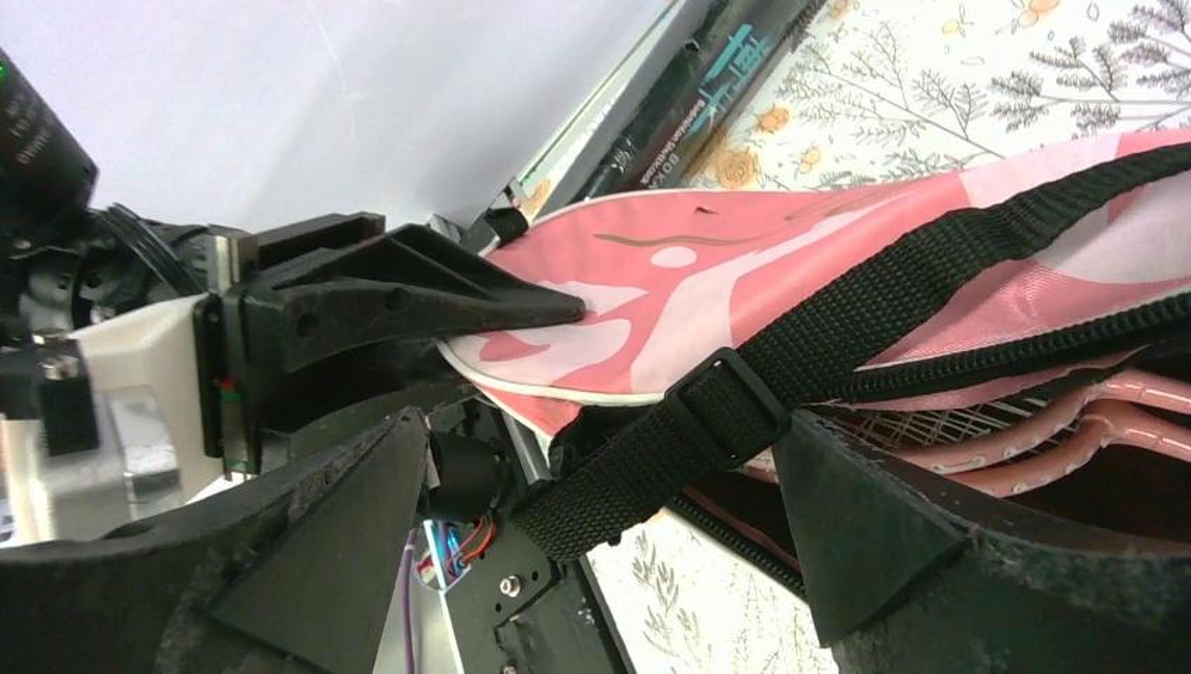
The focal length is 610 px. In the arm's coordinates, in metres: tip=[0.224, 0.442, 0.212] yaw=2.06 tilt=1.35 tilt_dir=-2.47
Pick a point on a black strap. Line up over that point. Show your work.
Black strap: at (721, 417)
Where the gripper would land: (609, 422)
Error right in the image ≈ 0.027 m
Error up in the image ≈ -0.002 m
Image right, in the arm's axes = (cos(yaw), sin(yaw)) = (cos(2.06), sin(2.06)) = (-0.470, 0.883)
Image up, in the arm's axes = (-sin(yaw), cos(yaw)) = (-0.883, -0.470)
Move = error right × image right + error up × image up = 0.027 × (-0.470, 0.883) + (-0.002) × (-0.883, -0.470) = (-0.011, 0.025) m
Target = tip + move = (0.224, 0.442) + (-0.011, 0.025) = (0.213, 0.467) m
Distance to move = √((-0.011)² + 0.025²) = 0.027 m
Already lined up (within 0.02 m)? 0.027 ≥ 0.02, so no
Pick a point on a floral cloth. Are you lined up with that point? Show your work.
Floral cloth: at (924, 87)
Where the gripper would land: (609, 422)
Error right in the image ≈ 0.071 m
Error up in the image ≈ 0.223 m
Image right, in the arm's axes = (cos(yaw), sin(yaw)) = (cos(2.06), sin(2.06)) = (-0.470, 0.883)
Image up, in the arm's axes = (-sin(yaw), cos(yaw)) = (-0.883, -0.470)
Move = error right × image right + error up × image up = 0.071 × (-0.470, 0.883) + 0.223 × (-0.883, -0.470) = (-0.230, -0.042) m
Target = tip + move = (0.224, 0.442) + (-0.230, -0.042) = (-0.006, 0.400) m
Distance to move = √((-0.230)² + (-0.042)²) = 0.234 m
Lined up (within 0.02 m)? 0.234 ≥ 0.02, so no
